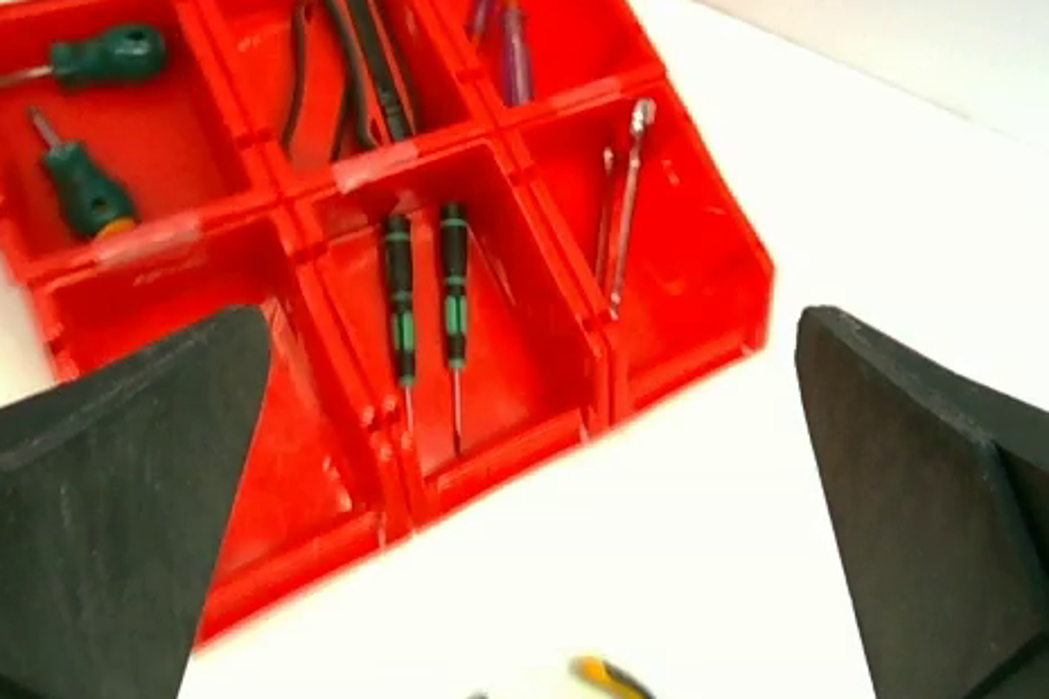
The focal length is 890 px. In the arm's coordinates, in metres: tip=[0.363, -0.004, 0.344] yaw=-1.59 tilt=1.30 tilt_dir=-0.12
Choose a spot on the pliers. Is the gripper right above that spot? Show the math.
Pliers: pixel (594, 670)
Where the gripper would land: (336, 506)
Error right in the image ≈ 0.141 m
Error up in the image ≈ -0.079 m
Image right, in the arm's axes = (cos(yaw), sin(yaw)) = (cos(-1.59), sin(-1.59)) = (-0.019, -1.000)
Image up, in the arm's axes = (-sin(yaw), cos(yaw)) = (1.000, -0.019)
Move = error right × image right + error up × image up = 0.141 × (-0.019, -1.000) + (-0.079) × (1.000, -0.019) = (-0.082, -0.139) m
Goal = tip + move = (0.363, -0.004) + (-0.082, -0.139) = (0.281, -0.143) m
Distance to move = √((-0.082)² + (-0.139)²) = 0.161 m
Lined up (within 0.02 m)? 0.161 ≥ 0.02, so no
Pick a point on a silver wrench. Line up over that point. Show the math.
Silver wrench: pixel (644, 111)
Where the gripper would land: (336, 506)
Error right in the image ≈ 0.151 m
Error up in the image ≈ 0.222 m
Image right, in the arm's axes = (cos(yaw), sin(yaw)) = (cos(-1.59), sin(-1.59)) = (-0.019, -1.000)
Image up, in the arm's axes = (-sin(yaw), cos(yaw)) = (1.000, -0.019)
Move = error right × image right + error up × image up = 0.151 × (-0.019, -1.000) + 0.222 × (1.000, -0.019) = (0.219, -0.155) m
Goal = tip + move = (0.363, -0.004) + (0.219, -0.155) = (0.582, -0.159) m
Distance to move = √(0.219² + (-0.155)²) = 0.268 m
Lined up already (within 0.02 m)? 0.268 ≥ 0.02, so no
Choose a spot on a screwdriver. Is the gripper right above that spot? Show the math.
Screwdriver: pixel (98, 208)
Where the gripper would land: (336, 506)
Error right in the image ≈ -0.133 m
Error up in the image ≈ 0.135 m
Image right, in the arm's axes = (cos(yaw), sin(yaw)) = (cos(-1.59), sin(-1.59)) = (-0.019, -1.000)
Image up, in the arm's axes = (-sin(yaw), cos(yaw)) = (1.000, -0.019)
Move = error right × image right + error up × image up = -0.133 × (-0.019, -1.000) + 0.135 × (1.000, -0.019) = (0.138, 0.130) m
Goal = tip + move = (0.363, -0.004) + (0.138, 0.130) = (0.501, 0.126) m
Distance to move = √(0.138² + 0.130²) = 0.190 m
Lined up (within 0.02 m)? 0.190 ≥ 0.02, so no
